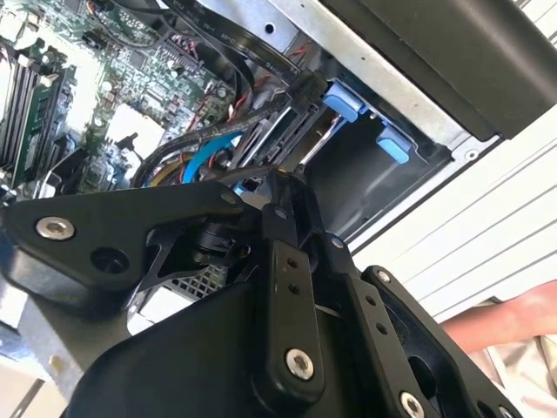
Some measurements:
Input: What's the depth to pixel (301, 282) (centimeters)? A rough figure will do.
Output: 9 cm
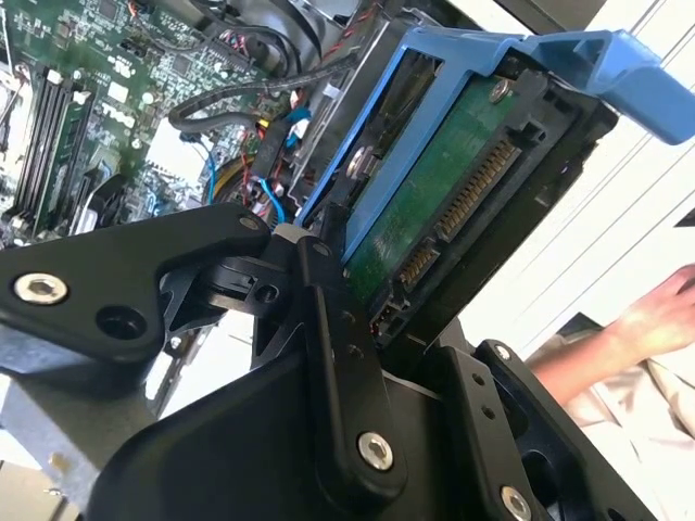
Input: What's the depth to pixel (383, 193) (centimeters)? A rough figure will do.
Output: 13 cm
